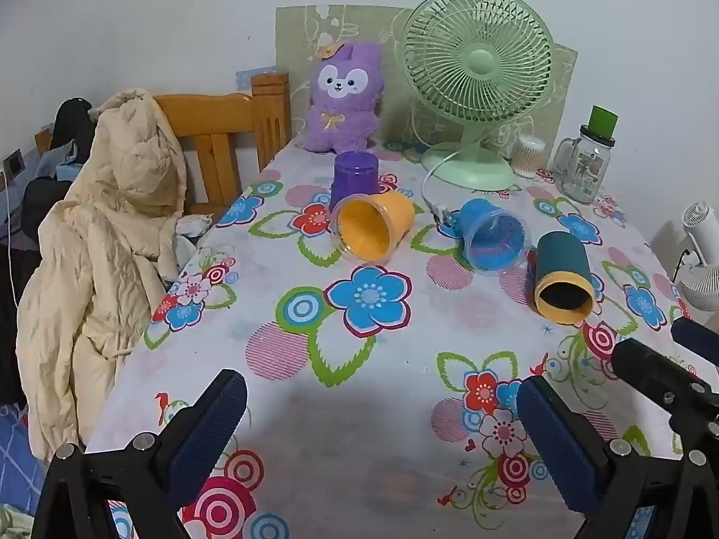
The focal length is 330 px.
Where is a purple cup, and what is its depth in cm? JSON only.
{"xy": [356, 168], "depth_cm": 36.2}
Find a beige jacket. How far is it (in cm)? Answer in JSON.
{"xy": [126, 233], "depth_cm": 45.6}
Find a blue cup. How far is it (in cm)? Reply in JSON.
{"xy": [497, 240], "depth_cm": 37.9}
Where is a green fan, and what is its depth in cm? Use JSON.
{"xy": [474, 53], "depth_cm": 33.2}
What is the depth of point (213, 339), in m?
0.270
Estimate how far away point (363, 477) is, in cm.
19.9
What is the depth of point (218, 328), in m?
0.280
